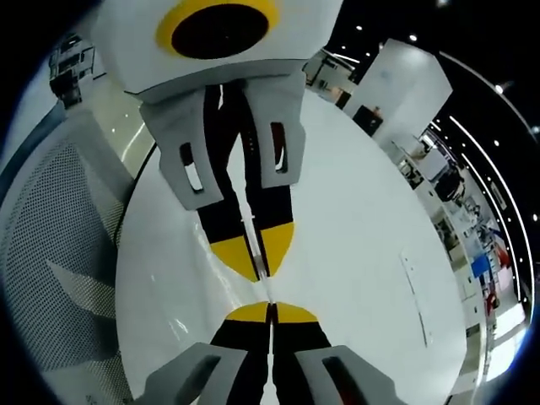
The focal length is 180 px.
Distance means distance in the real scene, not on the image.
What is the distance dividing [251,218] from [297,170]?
18.5cm

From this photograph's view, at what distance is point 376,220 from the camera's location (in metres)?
0.423

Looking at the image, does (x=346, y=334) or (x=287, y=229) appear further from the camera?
(x=346, y=334)

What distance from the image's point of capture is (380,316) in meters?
0.248

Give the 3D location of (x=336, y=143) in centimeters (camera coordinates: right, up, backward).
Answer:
(26.5, 29.0, -64.9)

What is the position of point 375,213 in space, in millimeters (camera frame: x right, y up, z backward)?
(290, 1, -438)

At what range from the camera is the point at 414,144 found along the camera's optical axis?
5.319 ft

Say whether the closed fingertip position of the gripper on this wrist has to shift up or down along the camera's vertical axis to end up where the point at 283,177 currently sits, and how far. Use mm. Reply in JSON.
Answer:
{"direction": "up", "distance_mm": 76}

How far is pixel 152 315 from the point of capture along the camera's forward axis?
14.4 centimetres

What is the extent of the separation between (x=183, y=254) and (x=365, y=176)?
23.88 inches

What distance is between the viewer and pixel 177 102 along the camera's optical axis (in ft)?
0.204

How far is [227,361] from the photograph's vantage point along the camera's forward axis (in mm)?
44

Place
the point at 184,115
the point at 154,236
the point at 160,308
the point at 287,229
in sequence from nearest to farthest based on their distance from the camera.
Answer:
the point at 184,115
the point at 287,229
the point at 160,308
the point at 154,236

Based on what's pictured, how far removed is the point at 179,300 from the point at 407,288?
47.3 cm

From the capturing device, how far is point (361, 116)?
205.9 cm

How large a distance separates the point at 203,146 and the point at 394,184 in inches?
34.26

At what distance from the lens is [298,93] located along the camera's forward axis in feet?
0.248

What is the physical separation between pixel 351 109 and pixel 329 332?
3197mm

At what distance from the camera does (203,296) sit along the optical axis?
0.606 feet

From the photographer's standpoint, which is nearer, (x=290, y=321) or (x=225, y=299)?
(x=290, y=321)

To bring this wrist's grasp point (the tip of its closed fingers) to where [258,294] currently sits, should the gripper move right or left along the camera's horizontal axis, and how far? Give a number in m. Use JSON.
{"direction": "left", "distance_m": 0.027}

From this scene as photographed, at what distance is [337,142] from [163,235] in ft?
2.327

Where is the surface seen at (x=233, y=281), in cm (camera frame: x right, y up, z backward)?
(-4.7, -8.5, -21.0)

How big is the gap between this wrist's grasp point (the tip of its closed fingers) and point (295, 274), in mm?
127

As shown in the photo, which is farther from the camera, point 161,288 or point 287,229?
point 161,288

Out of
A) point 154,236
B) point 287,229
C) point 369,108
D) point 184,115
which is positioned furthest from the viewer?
point 369,108

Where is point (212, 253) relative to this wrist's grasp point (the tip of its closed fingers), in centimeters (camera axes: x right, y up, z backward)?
(-8.8, 0.4, -9.4)
